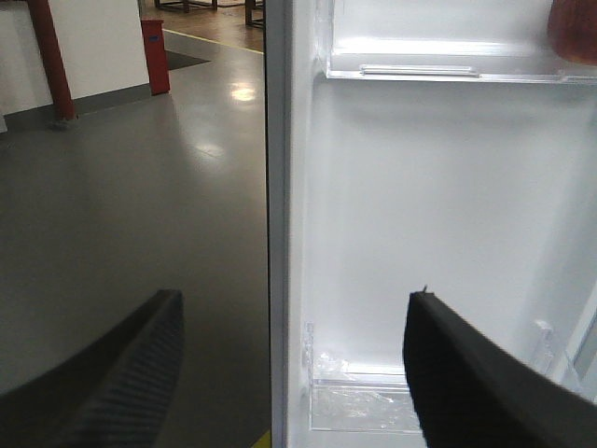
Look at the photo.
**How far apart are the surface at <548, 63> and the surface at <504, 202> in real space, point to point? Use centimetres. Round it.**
My estimate is 15 centimetres.

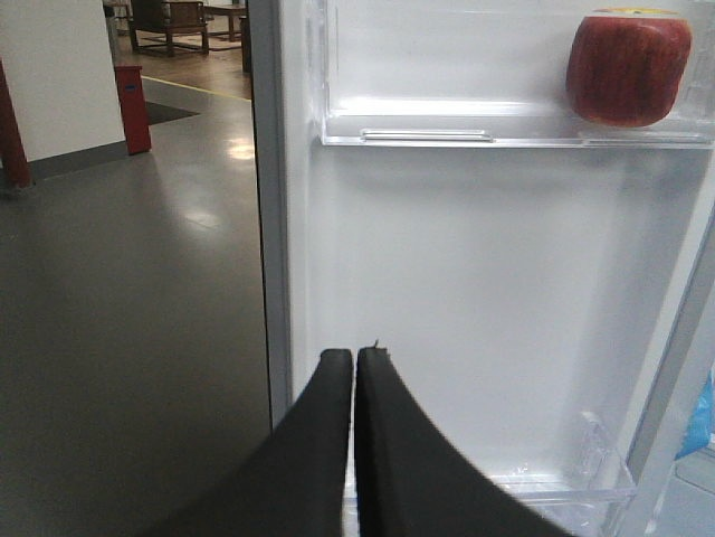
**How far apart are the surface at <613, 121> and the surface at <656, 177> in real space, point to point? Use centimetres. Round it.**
My estimate is 9 centimetres.

